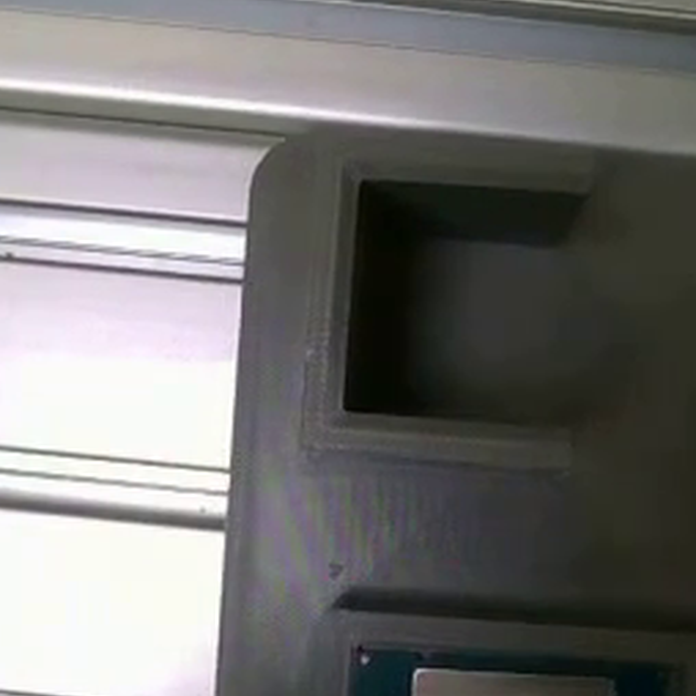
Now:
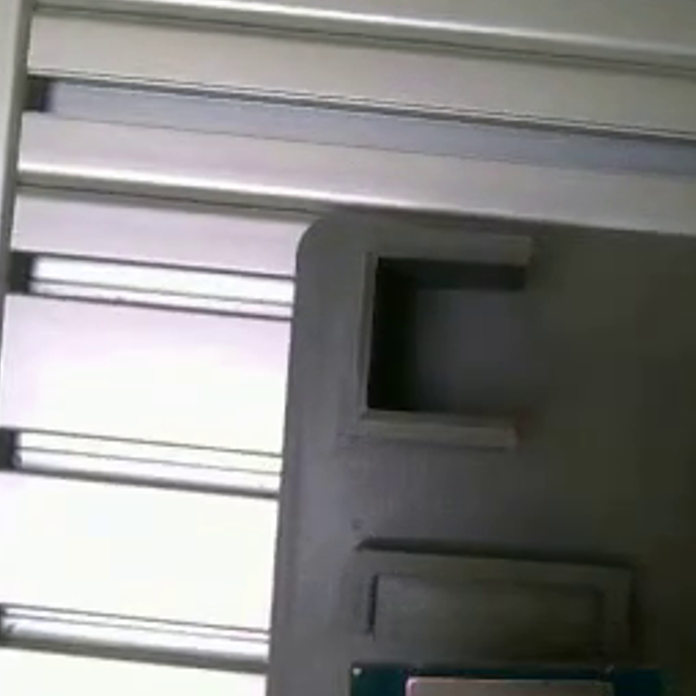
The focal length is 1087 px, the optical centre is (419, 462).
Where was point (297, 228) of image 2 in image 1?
[252, 155]
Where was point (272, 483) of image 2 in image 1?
[218, 508]
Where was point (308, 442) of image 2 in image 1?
[264, 456]
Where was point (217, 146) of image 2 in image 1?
[141, 41]
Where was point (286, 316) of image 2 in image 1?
[236, 278]
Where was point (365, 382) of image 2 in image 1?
[343, 373]
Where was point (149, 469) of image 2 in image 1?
[47, 491]
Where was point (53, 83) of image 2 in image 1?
out of view
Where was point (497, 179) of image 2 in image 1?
[531, 89]
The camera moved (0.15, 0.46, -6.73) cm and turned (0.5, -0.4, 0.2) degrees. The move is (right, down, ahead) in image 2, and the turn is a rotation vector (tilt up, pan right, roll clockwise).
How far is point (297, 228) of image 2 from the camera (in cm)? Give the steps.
Same point in image 1: (252, 155)
Lens distortion: small
Corrected for the turn = (252, 155) rotated by (-0.5, 0.4, -0.2) degrees = (259, 166)
Disparity in y = 166 - 228 = -62 px
Pixels from centre = 166 - 462 = -296 px
Depth = (focal length * move down - pixels from centre * move ahead) / disparity = (1087 * 0.46 - (-296) * (-6.73)) / (-62) = (500.02 - 1992.08) / (-62) = -1492.06 / (-62) = 24.1 cm
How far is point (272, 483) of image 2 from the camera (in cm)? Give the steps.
Same point in image 1: (218, 508)
Lens distortion: small
Corrected for the turn = (218, 508) rotated by (-0.5, 0.4, -0.2) degrees = (226, 518)
Disparity in x = 226 - 272 = -46 px
Pixels from centre = 226 - 419 = -193 px
Depth = (focal length * move right - pixels from centre * move ahead) / disparity = (1087 * 0.15 - (-193) * (-6.73)) / (-46) = (163.05 - 1298.89) / (-46) = -1135.84 / (-46) = 24.7 cm
